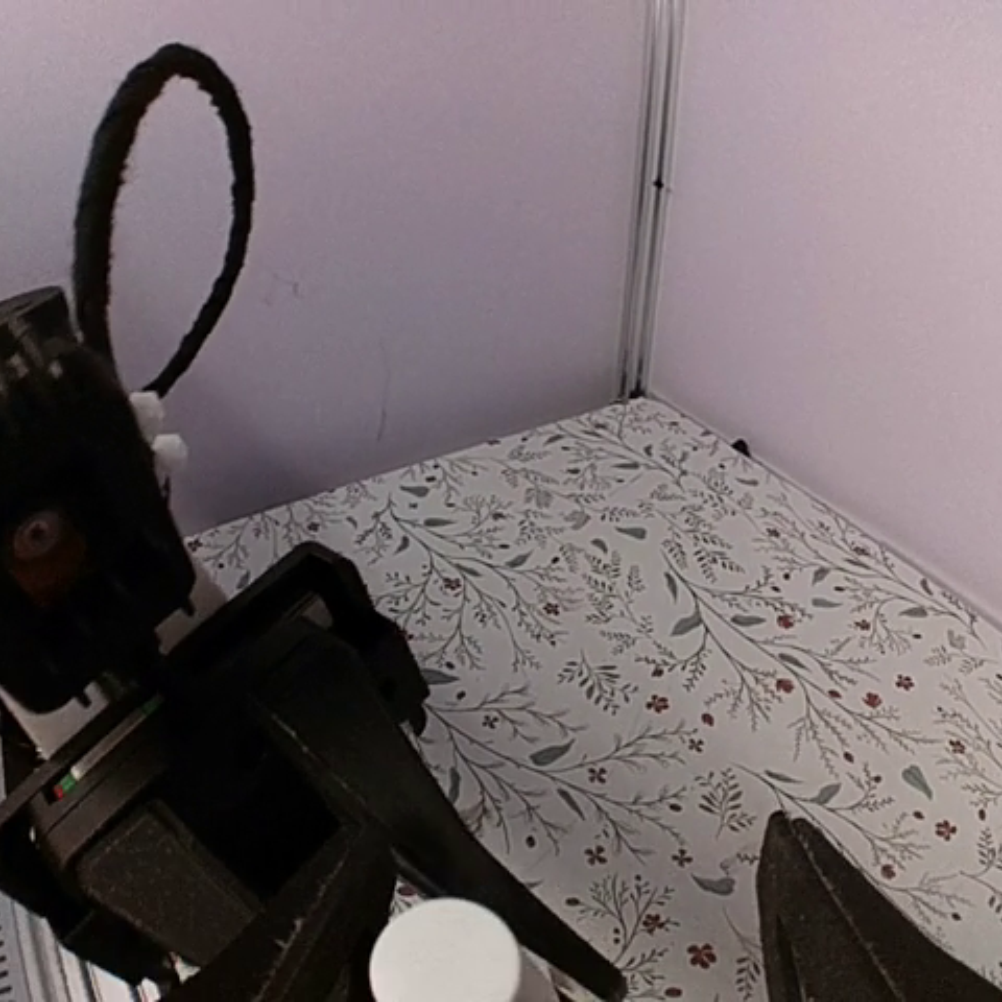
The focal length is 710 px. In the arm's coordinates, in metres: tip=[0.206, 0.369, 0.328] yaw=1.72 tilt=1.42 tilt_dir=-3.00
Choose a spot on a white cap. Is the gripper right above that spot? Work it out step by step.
White cap: pixel (445, 950)
Spot straight below the gripper: below the image
Gap right in the image ≈ -0.014 m
Gap up in the image ≈ -0.024 m, ignoring height (the point only appears above the landing spot because of the viewpoint)
Image right, in the arm's axes = (cos(yaw), sin(yaw)) = (cos(1.72), sin(1.72)) = (-0.149, 0.989)
Image up, in the arm's axes = (-sin(yaw), cos(yaw)) = (-0.989, -0.149)
Move = gap right × image right + gap up × image up = -0.014 × (-0.149, 0.989) + (-0.024) × (-0.989, -0.149) = (0.026, -0.010) m
Goal = tip + move = (0.206, 0.369) + (0.026, -0.010) = (0.232, 0.359) m
Distance to move = √(0.026² + (-0.010)²) = 0.028 m
Lined up (within 0.02 m)? 0.028 ≥ 0.02, so no
